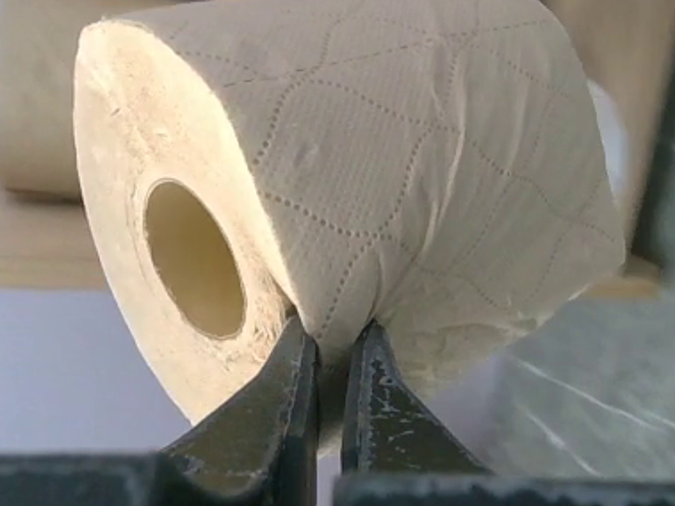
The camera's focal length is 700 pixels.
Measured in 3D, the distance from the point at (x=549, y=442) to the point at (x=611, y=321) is 123 millimeters.
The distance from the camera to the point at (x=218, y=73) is 134 millimeters.
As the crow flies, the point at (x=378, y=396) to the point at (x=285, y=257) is 41 millimeters.
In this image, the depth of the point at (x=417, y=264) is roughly 147 millimeters.
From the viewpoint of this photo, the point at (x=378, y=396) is 97 millimeters away.
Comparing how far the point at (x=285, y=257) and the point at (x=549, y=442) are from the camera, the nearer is the point at (x=285, y=257).
